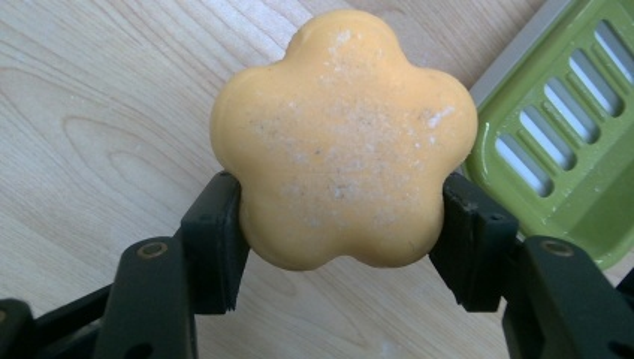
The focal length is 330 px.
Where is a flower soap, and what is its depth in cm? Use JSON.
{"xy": [344, 141], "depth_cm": 7.0}
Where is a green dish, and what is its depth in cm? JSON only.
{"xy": [568, 150], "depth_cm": 16.0}
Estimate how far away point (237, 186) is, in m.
0.082
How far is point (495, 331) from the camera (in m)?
0.179
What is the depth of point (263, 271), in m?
0.155
